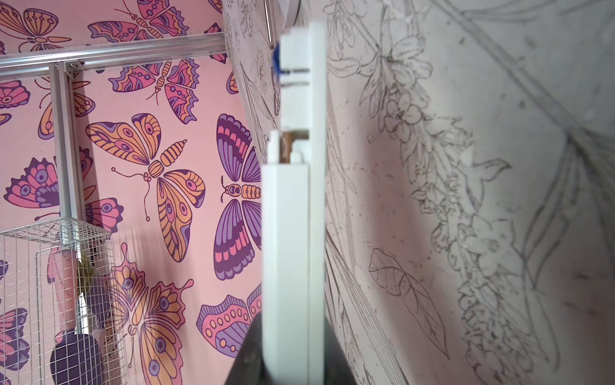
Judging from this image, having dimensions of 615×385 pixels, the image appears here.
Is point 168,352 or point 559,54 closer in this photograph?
point 559,54

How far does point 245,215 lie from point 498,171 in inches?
20.79

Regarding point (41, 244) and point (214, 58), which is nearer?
point (41, 244)

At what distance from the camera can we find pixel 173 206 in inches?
21.22

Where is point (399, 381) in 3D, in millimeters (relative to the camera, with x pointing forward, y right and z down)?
(185, 66, 127)

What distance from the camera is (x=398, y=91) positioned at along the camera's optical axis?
0.116 meters

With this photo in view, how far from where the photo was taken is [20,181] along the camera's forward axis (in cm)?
48.2

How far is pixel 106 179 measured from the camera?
0.522 m

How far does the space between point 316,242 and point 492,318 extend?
0.281 feet

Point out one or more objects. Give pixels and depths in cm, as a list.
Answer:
- remote [287, 263]: 6.2 cm

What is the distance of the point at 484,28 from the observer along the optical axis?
0.078 meters

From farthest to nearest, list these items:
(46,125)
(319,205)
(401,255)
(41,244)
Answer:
(46,125), (41,244), (401,255), (319,205)

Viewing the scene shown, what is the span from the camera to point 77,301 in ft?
1.069

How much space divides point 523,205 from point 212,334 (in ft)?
1.817

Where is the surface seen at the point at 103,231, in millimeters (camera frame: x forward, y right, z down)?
(440, -388, 69)

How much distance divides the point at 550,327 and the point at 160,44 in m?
0.803

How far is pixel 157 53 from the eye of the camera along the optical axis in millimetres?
612

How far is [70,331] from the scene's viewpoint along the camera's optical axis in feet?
1.029
